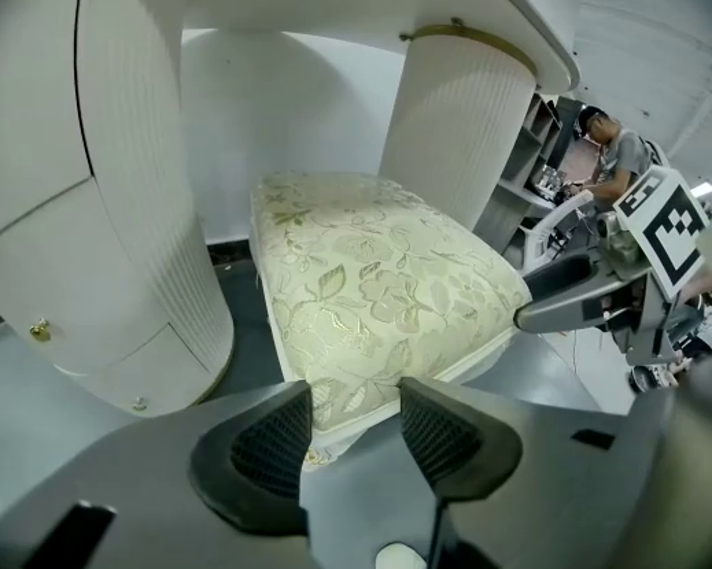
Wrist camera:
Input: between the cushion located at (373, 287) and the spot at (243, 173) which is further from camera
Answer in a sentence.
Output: In this photo, of the cushion located at (373, 287) and the spot at (243, 173), the more distant one is the spot at (243, 173).
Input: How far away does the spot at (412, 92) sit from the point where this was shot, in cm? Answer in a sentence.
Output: In camera coordinates, the spot at (412, 92) has a depth of 30.2 centimeters.
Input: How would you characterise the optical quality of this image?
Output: Wide-angle distortion, with slightly soft detail
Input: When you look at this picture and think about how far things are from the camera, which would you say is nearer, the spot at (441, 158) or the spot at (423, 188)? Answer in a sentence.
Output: Of the spot at (441, 158) and the spot at (423, 188), nearest the camera position is the spot at (441, 158).
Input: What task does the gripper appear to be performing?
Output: Gripping or moving a cushioned item
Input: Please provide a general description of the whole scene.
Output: A pale, floral-patterned padded item sits beneath a white furniture top, between rounded, ribbed white supports with gold-coloured trim. Dark gripper jaws are positioned at its near edge, and another gripper bearing a black-and-white square marker is visible on the right. In the background, a person wearing a dark cap and a grey shirt stands near some shelving.
